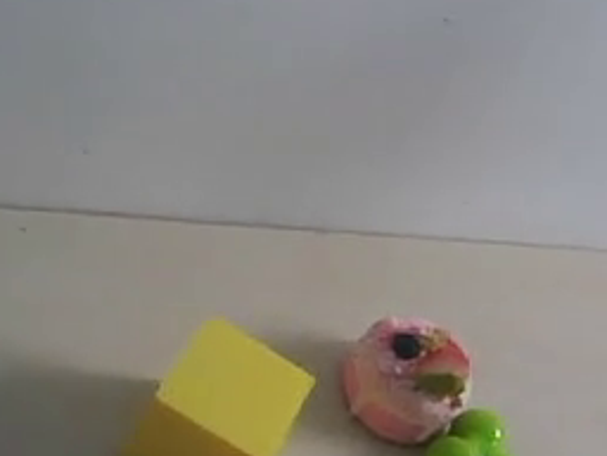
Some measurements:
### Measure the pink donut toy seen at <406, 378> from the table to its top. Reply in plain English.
I'd say 5.2 cm.

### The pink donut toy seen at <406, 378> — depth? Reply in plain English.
Somewhere near 61.3 cm.

